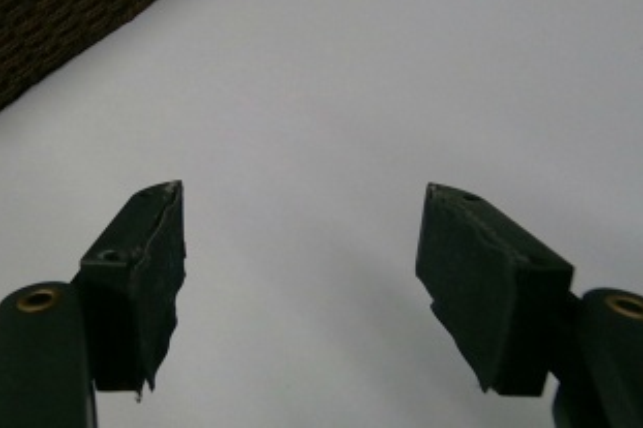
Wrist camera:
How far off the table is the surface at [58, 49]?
about 1.6 centimetres
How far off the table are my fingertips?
about 10.8 centimetres
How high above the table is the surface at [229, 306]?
about 0.0 centimetres
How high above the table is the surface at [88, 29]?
about 1.5 centimetres
